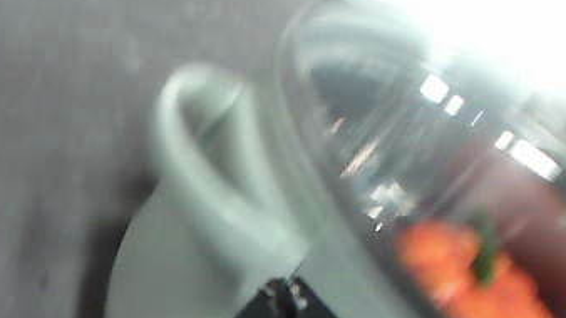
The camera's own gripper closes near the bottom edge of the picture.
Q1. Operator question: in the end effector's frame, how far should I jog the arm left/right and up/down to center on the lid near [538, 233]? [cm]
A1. right by 10.4 centimeters, down by 7.0 centimeters

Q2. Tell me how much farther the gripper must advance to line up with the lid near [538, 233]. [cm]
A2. roughly 16.7 centimeters

